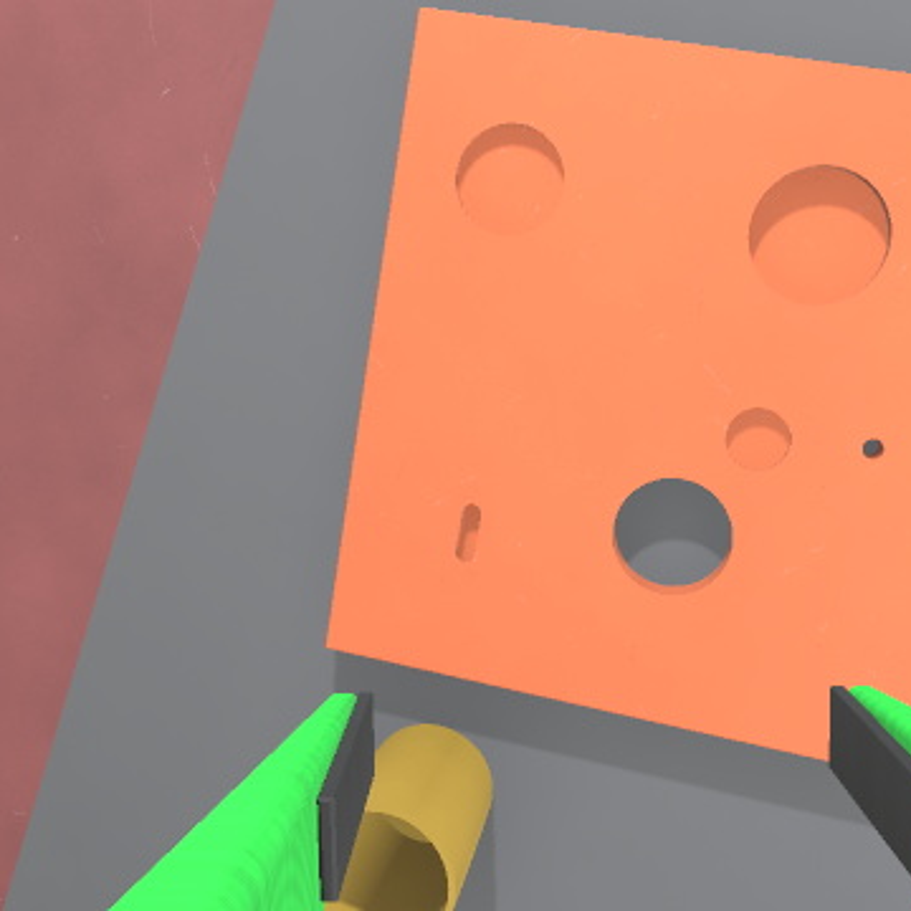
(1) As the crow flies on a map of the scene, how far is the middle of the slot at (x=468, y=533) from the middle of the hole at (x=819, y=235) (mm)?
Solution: 132 millimeters.
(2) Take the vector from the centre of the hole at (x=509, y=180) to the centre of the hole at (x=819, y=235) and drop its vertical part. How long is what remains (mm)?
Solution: 88 millimeters.
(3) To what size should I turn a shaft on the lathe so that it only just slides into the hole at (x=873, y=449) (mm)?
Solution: 6 millimeters.
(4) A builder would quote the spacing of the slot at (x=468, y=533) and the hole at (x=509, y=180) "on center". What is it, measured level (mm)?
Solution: 105 millimeters.
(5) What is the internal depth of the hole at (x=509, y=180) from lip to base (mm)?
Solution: 3 millimeters.
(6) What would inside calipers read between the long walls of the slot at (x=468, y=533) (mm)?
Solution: 6 millimeters.
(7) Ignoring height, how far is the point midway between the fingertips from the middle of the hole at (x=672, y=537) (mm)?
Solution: 8 millimeters.
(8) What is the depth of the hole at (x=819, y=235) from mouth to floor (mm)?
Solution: 6 millimeters.
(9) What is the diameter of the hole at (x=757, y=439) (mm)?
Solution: 18 millimeters.
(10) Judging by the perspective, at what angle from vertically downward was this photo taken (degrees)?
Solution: 15 degrees.
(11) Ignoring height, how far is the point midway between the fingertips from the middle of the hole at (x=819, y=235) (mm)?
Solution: 94 millimeters.
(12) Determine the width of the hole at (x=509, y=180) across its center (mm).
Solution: 32 millimeters.
